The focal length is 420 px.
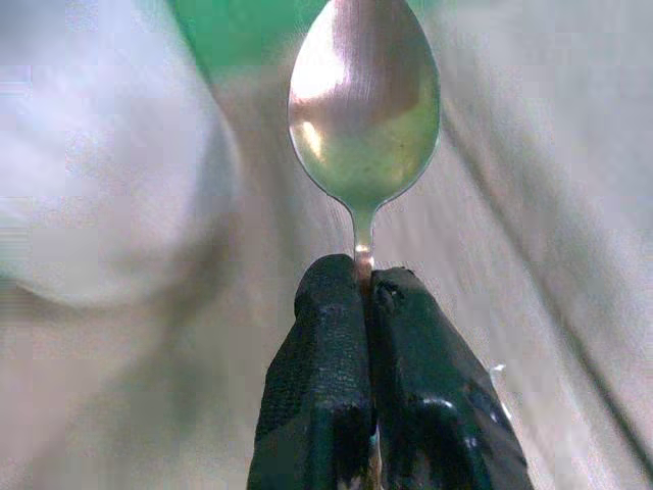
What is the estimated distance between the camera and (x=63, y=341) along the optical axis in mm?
193

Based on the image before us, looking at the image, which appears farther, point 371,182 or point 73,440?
point 73,440

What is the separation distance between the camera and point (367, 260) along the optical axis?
105 millimetres

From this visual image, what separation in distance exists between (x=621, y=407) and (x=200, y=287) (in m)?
0.187

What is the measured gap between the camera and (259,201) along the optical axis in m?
0.213

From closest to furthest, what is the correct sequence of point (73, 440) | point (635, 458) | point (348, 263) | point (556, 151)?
point (348, 263), point (635, 458), point (73, 440), point (556, 151)

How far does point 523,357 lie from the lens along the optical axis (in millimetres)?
174

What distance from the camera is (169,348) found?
191 millimetres

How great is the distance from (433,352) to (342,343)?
14 mm

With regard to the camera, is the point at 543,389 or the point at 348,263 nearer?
the point at 348,263

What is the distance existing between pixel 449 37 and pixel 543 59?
5.2 cm

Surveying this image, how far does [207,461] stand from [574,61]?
0.268m

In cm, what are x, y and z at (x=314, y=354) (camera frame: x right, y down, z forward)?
(-0.2, 1.7, 6.3)

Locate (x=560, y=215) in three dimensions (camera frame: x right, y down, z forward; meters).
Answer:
(0.109, -0.013, 0.193)

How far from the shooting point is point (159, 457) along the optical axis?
0.575 ft

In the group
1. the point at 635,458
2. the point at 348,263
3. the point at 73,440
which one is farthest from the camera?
the point at 73,440

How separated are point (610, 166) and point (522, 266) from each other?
6.9 centimetres

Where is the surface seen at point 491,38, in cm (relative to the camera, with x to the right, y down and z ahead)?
(9.1, -11.6, 23.2)

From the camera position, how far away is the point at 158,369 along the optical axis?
188mm

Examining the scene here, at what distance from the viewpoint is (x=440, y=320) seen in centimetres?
7.2

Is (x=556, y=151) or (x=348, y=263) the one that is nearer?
(x=348, y=263)

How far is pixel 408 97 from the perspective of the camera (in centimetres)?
11.2

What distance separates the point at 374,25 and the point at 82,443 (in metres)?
0.201
